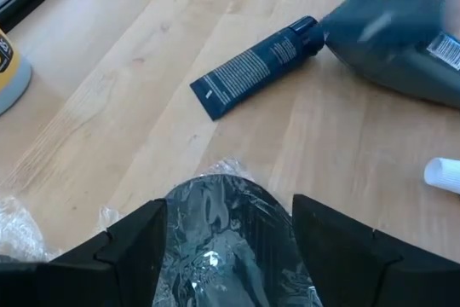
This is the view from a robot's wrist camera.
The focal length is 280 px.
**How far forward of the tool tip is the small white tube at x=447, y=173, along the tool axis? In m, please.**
Roughly 0.028 m.

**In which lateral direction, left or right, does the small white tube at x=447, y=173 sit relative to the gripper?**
Right.

